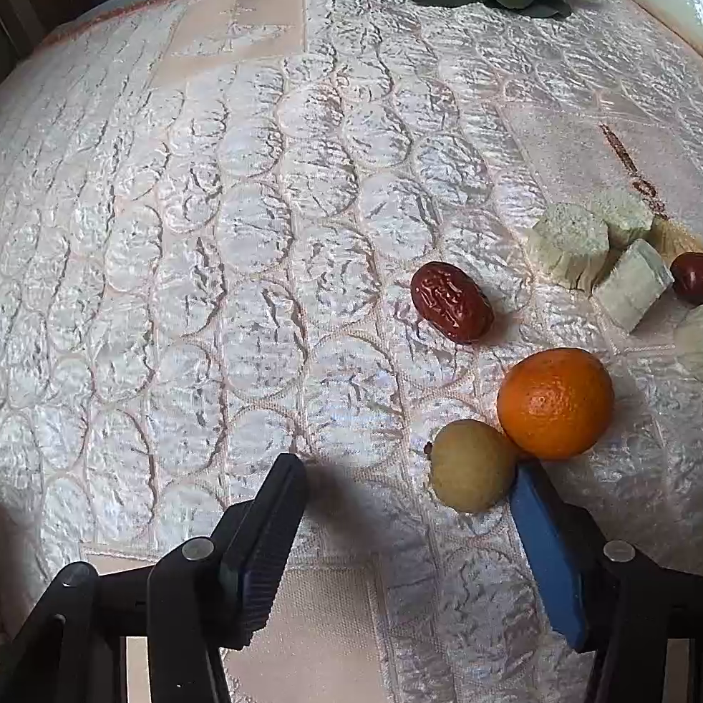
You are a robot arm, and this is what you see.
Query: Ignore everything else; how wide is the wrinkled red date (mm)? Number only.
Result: 19
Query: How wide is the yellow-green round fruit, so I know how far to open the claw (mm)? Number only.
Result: 25
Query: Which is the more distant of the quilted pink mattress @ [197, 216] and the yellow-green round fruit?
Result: quilted pink mattress
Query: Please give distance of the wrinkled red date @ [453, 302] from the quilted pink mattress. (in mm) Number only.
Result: 108
